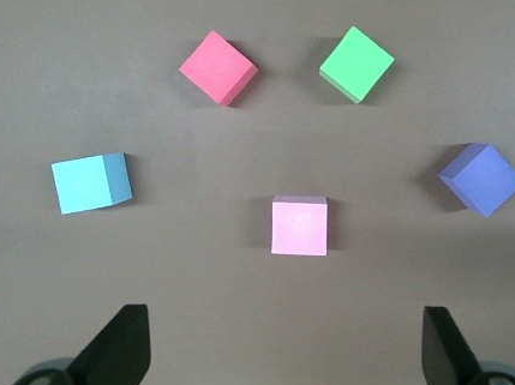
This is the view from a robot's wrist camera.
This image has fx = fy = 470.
- If the green block at (357, 62)'s image x-coordinate (increasing rightward) were mistakenly reported using the pink block at (219, 68)'s, would the value be too large or too small?
- Too small.
- If the image were displayed upside down on a monitor, which of the purple block at (483, 179) or the pink block at (219, 68) would a viewer see further down the screen?
- The pink block.
- From the camera's angle, does the purple block at (483, 179) head right if it's pushed at the pink block at (219, 68)?
- No.
- If the photo were rotated 180 degrees, which side of the green block at (357, 62) would the purple block at (483, 179) be on, left or right?
- Left.
- If the picture were flipped upside down, would the purple block at (483, 179) be above the pink block at (219, 68)?
- Yes.
